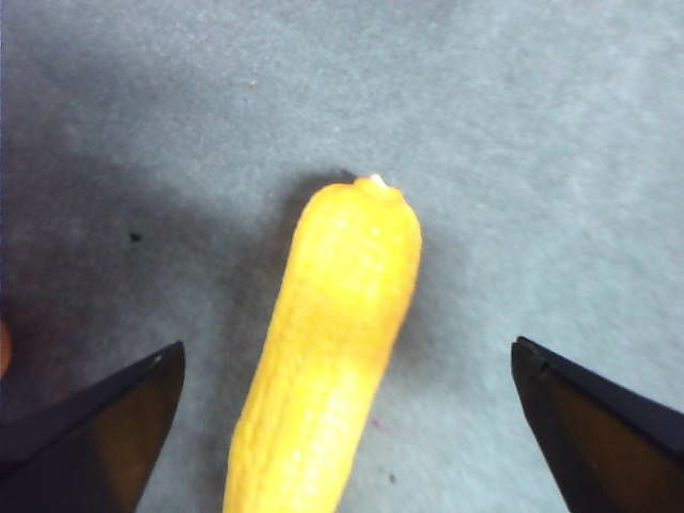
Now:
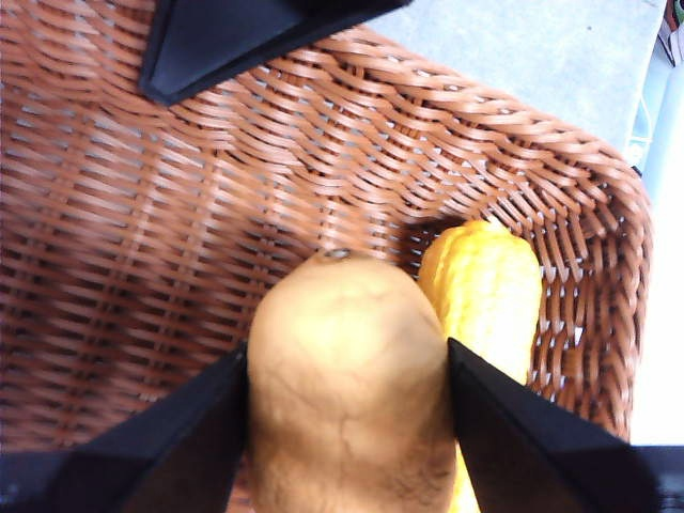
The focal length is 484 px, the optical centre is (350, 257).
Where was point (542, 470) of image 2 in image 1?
on the gripper
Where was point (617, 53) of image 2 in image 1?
out of view
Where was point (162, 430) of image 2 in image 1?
on the gripper
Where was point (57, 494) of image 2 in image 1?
on the gripper
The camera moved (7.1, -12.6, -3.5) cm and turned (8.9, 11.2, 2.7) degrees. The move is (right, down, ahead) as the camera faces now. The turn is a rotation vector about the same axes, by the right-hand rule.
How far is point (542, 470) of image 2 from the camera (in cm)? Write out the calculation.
Match in image 1: it moves with the camera, so can't triangulate
Estimated depth: about 8.0 cm
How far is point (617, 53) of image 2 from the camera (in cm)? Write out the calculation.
Match in image 1: out of view, so can't triangulate
Estimated depth: about 30.1 cm
